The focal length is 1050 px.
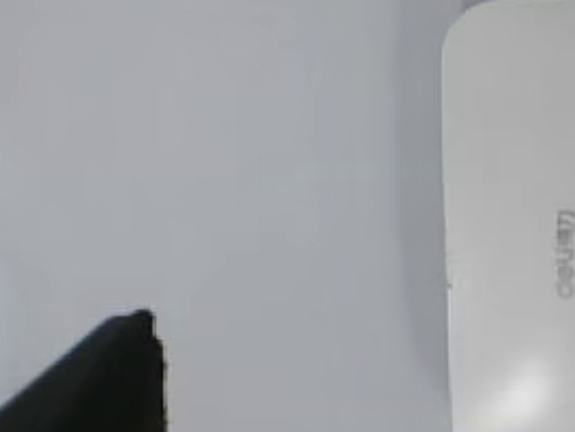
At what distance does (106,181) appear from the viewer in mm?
335

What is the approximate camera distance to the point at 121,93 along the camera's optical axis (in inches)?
12.97

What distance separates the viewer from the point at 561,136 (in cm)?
28.9

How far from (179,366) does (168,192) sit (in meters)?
0.054

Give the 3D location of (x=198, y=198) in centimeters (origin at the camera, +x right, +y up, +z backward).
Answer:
(-2.7, 0.5, -32.8)

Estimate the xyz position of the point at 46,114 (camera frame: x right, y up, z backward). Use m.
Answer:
(-0.073, 0.031, -0.337)

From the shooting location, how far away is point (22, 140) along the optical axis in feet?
1.118

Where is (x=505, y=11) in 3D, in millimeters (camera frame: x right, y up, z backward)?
(60, 57, -287)

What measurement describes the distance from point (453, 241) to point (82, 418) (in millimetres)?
210

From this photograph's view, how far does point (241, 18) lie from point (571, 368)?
0.142m

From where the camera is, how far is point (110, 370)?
10.6 cm

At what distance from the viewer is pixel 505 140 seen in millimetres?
294

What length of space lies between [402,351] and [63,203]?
115 mm

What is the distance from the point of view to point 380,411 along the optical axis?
323 mm

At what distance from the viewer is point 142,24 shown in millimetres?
324

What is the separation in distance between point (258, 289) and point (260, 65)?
0.068m

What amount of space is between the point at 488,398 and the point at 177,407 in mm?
98

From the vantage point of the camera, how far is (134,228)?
1.099 feet
